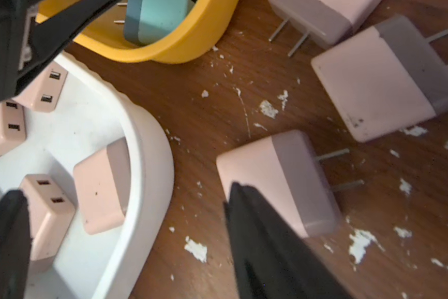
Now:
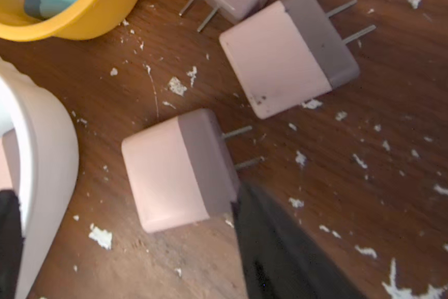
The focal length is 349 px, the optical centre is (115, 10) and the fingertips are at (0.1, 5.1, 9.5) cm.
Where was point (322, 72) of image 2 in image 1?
[424, 97]
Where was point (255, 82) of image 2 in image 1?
[351, 105]
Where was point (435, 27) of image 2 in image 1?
out of view
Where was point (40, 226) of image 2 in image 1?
[142, 234]
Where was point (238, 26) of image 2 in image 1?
[330, 51]
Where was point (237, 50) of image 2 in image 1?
[330, 74]
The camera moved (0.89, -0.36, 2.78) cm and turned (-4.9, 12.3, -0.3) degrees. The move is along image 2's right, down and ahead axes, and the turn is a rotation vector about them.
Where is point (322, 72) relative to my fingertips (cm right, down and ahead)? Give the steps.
Same point in image 1: (424, 97)
Lens distortion: small, but non-square pixels can throw off triangulation
Estimated depth ≈ 15.1 cm
Right of the camera ≈ 8.9 cm
Down from the camera ≈ 2.5 cm
Offset = (right, down, depth) - fingertips = (8.9, 2.5, 15.1) - (0.1, 5.1, 9.5) = (8.8, -2.6, 5.6) cm
Between the fingers? no
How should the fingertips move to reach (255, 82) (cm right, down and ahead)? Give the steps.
Same point in image 1: (351, 105)
Lens distortion: small, but non-square pixels can throw off triangulation
Estimated depth ≈ 16.0 cm
Right of the camera ≈ 6.4 cm
Down from the camera ≈ 3.0 cm
Offset = (right, down, depth) - fingertips = (6.4, 3.0, 16.0) - (0.1, 5.1, 9.5) = (6.3, -2.1, 6.5) cm
Between the fingers? no
